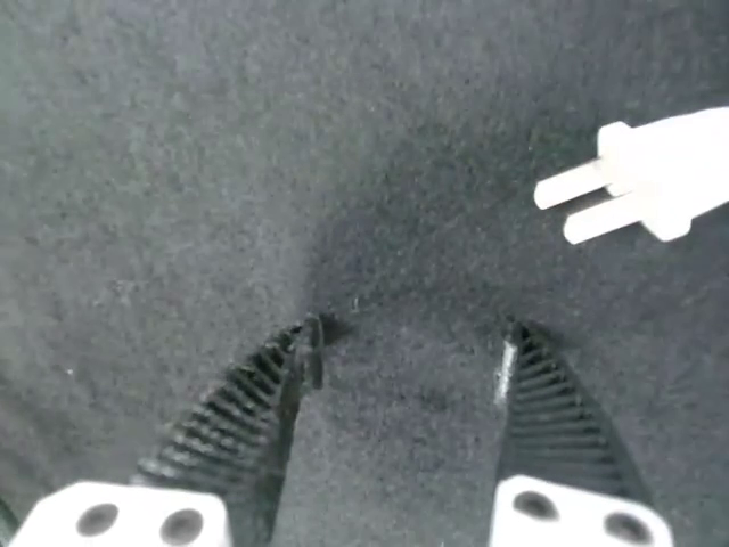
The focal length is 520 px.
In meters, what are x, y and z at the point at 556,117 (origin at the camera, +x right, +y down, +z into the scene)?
(0.038, -0.029, 0.101)

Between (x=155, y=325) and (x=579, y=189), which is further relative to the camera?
(x=155, y=325)

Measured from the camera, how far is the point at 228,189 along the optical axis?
0.364 feet

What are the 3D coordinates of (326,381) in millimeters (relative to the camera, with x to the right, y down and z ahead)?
(-8, 28, 124)

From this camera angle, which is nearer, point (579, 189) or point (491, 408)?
point (579, 189)

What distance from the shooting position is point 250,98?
10.4 cm

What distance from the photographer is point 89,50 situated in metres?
0.10

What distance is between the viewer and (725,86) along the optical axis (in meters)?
0.10

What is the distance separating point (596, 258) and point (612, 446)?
0.04 m

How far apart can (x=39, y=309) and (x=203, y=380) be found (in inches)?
1.67

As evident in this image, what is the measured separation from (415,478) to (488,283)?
0.181 ft

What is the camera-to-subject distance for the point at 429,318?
0.12m

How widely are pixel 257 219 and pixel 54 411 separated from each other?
0.254ft

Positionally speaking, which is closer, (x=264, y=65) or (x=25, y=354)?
(x=264, y=65)

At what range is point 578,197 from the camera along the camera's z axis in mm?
105

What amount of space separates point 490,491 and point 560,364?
0.05m

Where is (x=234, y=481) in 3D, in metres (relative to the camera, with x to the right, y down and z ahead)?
(-0.019, 0.033, 0.080)

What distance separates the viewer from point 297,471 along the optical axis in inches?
5.26

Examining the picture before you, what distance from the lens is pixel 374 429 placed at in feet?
0.42

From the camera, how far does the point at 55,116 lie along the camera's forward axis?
0.11 meters

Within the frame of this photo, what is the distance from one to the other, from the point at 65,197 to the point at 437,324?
0.287ft
